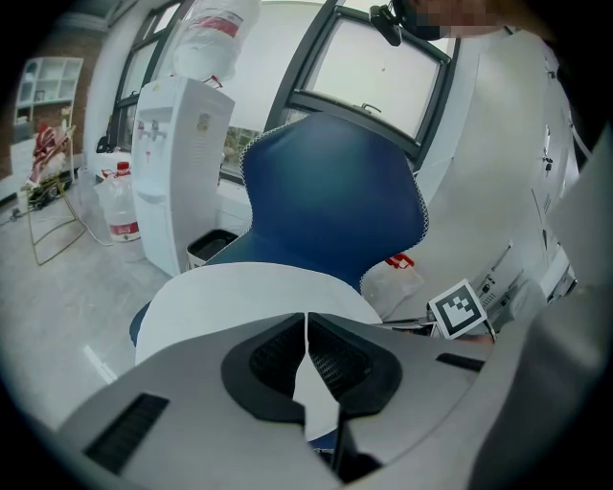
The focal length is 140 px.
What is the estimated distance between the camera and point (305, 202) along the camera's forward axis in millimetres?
352

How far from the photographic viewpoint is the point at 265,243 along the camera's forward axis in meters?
0.415

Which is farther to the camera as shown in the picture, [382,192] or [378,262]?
[378,262]

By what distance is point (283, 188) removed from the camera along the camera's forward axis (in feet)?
1.133

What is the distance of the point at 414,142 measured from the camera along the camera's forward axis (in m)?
0.702

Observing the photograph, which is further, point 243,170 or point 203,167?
point 203,167

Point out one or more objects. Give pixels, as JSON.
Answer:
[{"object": "water dispenser", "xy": [176, 172]}]

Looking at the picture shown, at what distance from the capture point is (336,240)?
37.2 centimetres

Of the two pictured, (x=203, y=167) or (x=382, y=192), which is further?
(x=203, y=167)

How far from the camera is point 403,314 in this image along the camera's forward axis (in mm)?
540

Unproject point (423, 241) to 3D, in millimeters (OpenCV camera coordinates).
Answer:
(559, -2, 589)

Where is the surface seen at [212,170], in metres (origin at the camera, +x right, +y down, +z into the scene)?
(-0.426, -0.319, 0.544)

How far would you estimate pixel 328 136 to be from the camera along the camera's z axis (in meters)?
0.314

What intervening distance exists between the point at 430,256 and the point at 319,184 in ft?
1.918

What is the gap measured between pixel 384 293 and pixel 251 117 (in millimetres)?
1337

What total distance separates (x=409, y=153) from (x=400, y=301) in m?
0.913

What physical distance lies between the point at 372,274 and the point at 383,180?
0.367 metres

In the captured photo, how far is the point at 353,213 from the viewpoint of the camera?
1.103 ft
